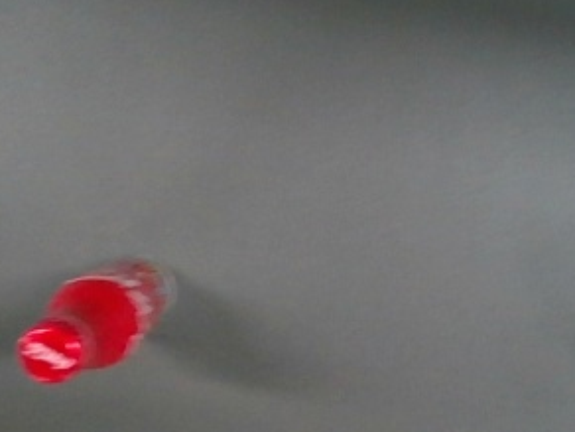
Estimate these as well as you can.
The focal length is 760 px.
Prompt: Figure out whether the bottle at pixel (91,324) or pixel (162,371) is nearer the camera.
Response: The closer one is the bottle at pixel (91,324).

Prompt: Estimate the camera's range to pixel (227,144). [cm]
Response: It's about 50.8 cm away.

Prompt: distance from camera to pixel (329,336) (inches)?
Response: About 20.2 in.

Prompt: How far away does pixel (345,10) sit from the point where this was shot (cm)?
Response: That's 50.7 cm.

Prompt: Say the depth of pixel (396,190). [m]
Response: I'd say 0.511 m.

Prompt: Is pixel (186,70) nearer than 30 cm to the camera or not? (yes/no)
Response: no

